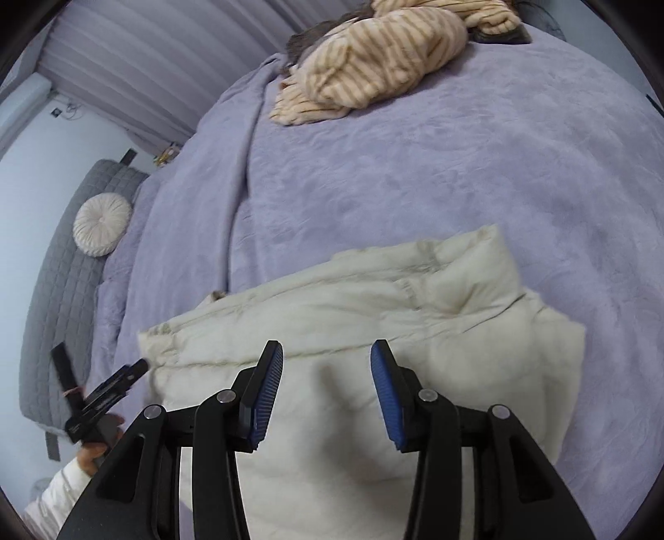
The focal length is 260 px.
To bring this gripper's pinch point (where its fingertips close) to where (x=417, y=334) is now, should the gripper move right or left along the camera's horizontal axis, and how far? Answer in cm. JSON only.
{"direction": "right", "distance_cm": 6.1}

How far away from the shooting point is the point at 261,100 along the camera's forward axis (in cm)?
54.7

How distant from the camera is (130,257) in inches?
33.34

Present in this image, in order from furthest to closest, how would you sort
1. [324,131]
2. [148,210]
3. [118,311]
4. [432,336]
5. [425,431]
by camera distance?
[148,210] → [118,311] → [324,131] → [432,336] → [425,431]

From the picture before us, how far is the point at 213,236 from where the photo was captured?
14.93 inches

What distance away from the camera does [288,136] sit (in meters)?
0.400

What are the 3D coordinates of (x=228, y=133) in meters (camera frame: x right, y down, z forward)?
(-0.265, -0.402, 0.566)

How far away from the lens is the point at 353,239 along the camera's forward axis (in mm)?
232

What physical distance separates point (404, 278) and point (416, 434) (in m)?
0.128

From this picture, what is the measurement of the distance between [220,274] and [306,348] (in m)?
0.211

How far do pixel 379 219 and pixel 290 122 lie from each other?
34.1 centimetres

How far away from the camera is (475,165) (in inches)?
7.27

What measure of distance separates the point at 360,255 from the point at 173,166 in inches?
39.59

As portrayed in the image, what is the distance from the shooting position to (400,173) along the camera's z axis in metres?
0.230

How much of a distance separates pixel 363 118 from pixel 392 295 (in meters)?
0.276

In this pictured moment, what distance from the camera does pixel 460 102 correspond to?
0.712 feet

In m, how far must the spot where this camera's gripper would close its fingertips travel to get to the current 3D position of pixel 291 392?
0.070

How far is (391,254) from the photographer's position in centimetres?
19.2

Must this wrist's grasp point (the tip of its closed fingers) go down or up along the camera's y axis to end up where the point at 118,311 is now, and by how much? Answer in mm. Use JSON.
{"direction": "down", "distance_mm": 72}

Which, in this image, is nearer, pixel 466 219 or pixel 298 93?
pixel 466 219

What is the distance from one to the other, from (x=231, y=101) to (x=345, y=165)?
878mm

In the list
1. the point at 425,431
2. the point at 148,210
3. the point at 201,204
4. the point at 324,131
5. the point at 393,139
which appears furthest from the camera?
the point at 148,210

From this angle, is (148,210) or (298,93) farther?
(148,210)

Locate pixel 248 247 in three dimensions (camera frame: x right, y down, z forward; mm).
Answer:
(-104, -47, 330)

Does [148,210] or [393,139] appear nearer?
[393,139]

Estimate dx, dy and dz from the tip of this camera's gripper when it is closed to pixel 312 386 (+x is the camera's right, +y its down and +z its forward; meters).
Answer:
(-0.011, 0.038, 0.043)

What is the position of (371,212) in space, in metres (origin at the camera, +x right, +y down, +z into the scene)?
(0.042, -0.066, 0.232)
